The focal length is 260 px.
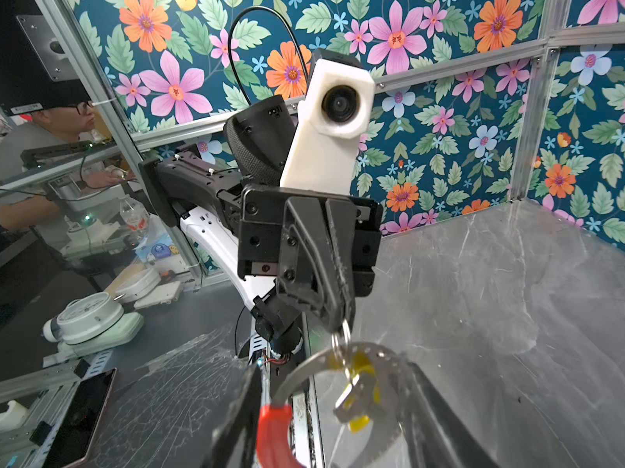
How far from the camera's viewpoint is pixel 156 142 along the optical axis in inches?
23.99

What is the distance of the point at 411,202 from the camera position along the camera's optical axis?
804mm

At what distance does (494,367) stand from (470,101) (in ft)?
2.002

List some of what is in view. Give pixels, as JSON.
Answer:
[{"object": "keyring", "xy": [350, 394]}]

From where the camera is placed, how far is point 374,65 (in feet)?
1.991

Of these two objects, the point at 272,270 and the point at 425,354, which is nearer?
the point at 272,270

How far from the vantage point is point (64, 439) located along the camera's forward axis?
510 mm

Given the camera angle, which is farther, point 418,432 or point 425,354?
point 425,354

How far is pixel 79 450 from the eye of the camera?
0.489 metres

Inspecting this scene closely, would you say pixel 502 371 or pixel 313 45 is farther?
pixel 313 45

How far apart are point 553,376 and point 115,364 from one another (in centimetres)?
84.9

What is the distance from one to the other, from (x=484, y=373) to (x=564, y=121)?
64.0cm

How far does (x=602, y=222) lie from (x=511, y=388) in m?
0.502

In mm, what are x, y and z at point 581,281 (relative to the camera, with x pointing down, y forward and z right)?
(92, 506, 553)

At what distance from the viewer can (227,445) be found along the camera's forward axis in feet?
0.212

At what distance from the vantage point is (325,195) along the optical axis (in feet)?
0.580

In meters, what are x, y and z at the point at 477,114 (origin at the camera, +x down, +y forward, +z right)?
(-0.311, 0.690, 0.456)

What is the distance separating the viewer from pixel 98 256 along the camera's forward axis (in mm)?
1145
